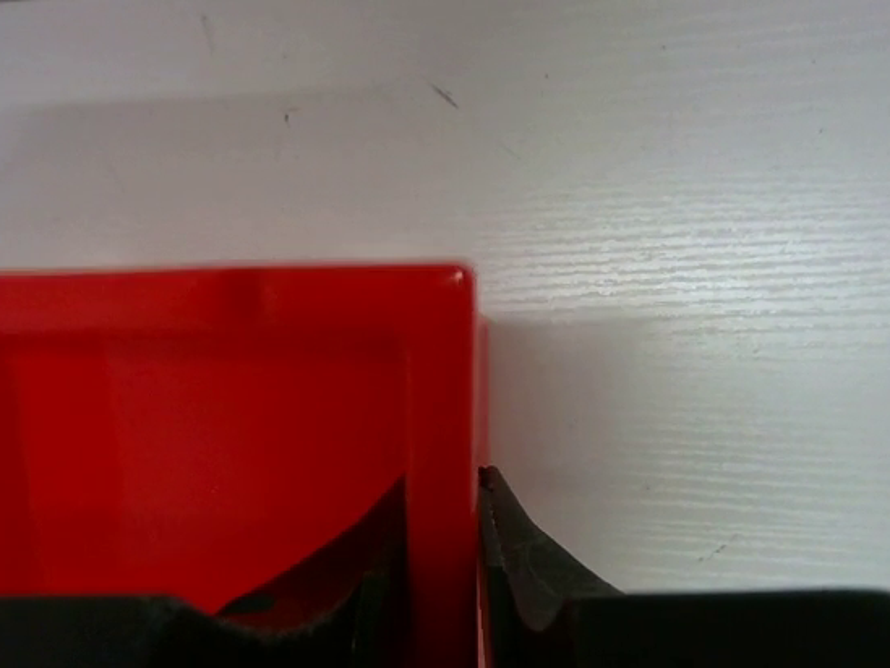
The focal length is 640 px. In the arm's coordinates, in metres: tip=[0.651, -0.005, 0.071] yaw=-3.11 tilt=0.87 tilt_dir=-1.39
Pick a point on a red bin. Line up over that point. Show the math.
Red bin: at (196, 422)
Going straight down, the gripper lands at: (476, 459)
Offset right in the image: about -0.077 m
Offset up in the image: about 0.011 m
Image right, in the arm's axes = (cos(yaw), sin(yaw)) = (cos(-3.11), sin(-3.11)) = (-1.000, -0.032)
Image up, in the arm's axes = (-sin(yaw), cos(yaw)) = (0.032, -1.000)
Move = offset right * image right + offset up * image up = -0.077 * (-1.000, -0.032) + 0.011 * (0.032, -1.000) = (0.077, -0.009) m
Target = tip + move = (0.651, -0.005) + (0.077, -0.009) = (0.728, -0.014) m
Distance to move = sqrt(0.077^2 + (-0.009)^2) = 0.078 m
Lined up to begin with (within 0.02 m)? 0.078 >= 0.02, so no
